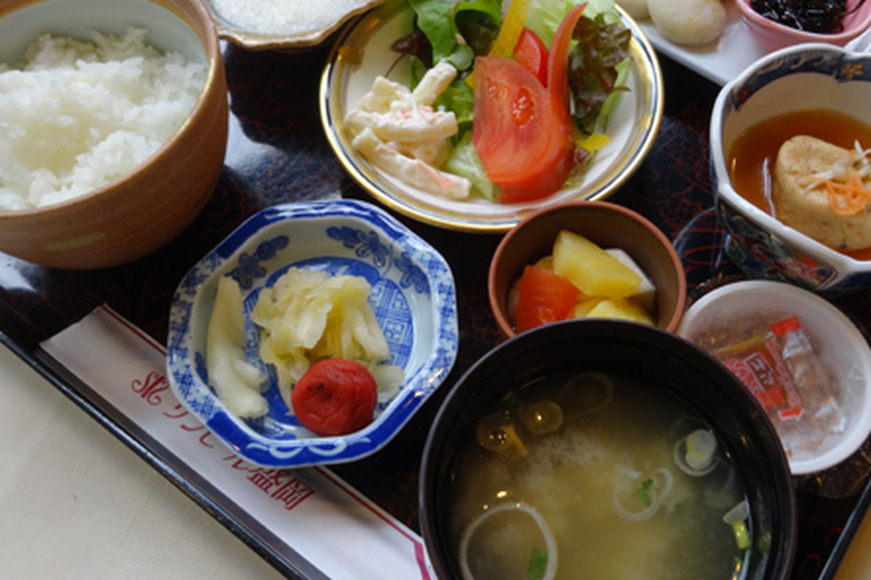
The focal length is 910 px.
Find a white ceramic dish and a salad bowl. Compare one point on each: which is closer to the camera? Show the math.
White ceramic dish: pixel (734, 32), depth ≈ 41.4 cm
Salad bowl: pixel (478, 211), depth ≈ 36.0 cm
Depths: 36.0 < 41.4
Closer: salad bowl
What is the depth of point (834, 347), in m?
0.32
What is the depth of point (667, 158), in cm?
38.3
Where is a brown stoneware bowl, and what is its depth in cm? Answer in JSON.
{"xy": [8, 34], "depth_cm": 36.0}
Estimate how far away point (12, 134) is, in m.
0.34
